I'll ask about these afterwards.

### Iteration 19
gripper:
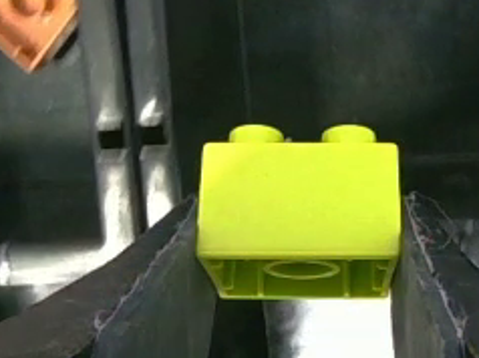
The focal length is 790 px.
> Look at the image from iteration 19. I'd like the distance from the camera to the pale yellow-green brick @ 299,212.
4.7 inches

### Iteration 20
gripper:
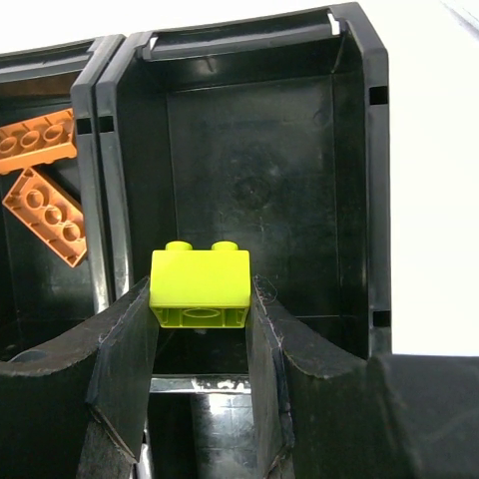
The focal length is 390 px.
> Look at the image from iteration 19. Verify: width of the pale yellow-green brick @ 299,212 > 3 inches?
no
